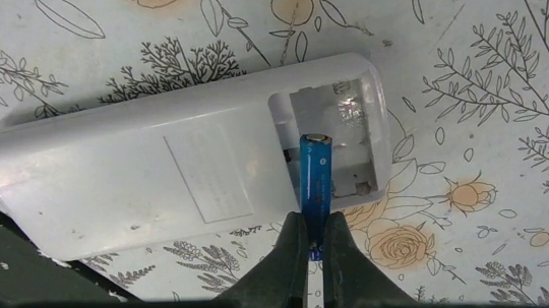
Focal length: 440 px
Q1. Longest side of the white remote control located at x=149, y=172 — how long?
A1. Estimated 13.2 centimeters.

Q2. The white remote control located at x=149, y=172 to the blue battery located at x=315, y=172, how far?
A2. My estimate is 5.4 centimeters.

